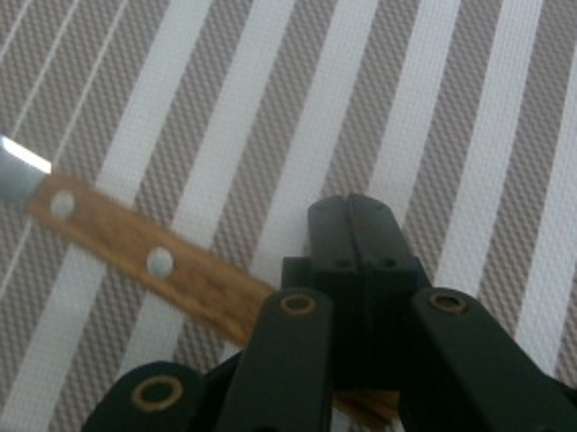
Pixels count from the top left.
Input: Locate the knife with one point. Not visible? Then just say "skip".
Output: (88, 225)
Input: Straight-line distance, the surface at (437, 223) to the surface at (378, 139)? Round it. Say it as you would aloud.
Output: three centimetres
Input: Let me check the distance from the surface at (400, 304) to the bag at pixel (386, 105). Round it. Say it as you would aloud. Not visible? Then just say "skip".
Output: skip
